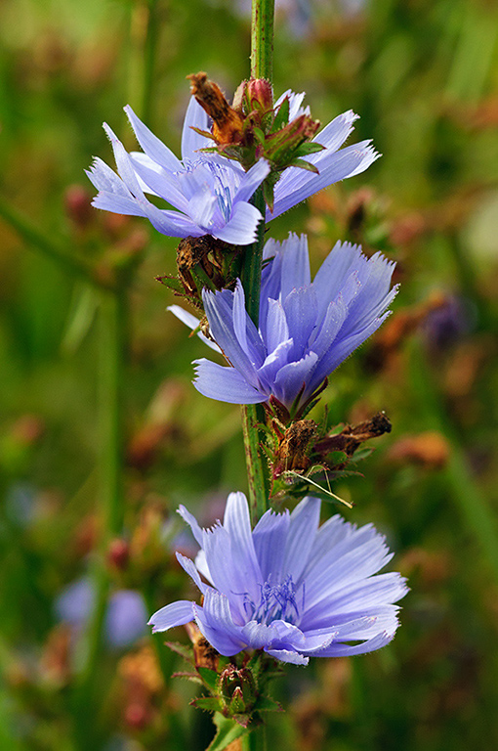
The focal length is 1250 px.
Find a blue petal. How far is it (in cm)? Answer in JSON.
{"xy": [315, 182], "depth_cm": 16.7}
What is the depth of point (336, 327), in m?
0.164
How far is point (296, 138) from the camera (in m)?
0.160
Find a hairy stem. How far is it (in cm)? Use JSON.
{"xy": [254, 463], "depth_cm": 17.3}
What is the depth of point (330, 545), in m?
0.180
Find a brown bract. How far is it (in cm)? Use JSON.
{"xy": [354, 435], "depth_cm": 17.7}
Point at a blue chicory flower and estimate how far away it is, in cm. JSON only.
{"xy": [216, 178], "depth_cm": 17.1}
